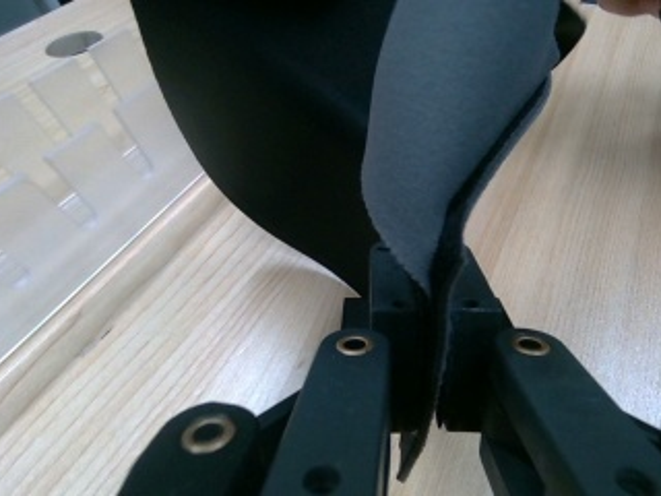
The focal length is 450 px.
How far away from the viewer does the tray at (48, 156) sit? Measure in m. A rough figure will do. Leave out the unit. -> 0.20
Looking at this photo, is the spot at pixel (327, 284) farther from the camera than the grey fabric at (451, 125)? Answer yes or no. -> yes
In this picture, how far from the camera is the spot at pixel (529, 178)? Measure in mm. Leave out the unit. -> 252
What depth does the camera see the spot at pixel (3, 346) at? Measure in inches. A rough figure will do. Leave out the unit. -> 8
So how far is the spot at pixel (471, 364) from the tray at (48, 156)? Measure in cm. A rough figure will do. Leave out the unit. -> 20
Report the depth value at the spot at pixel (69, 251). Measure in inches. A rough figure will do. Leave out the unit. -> 9
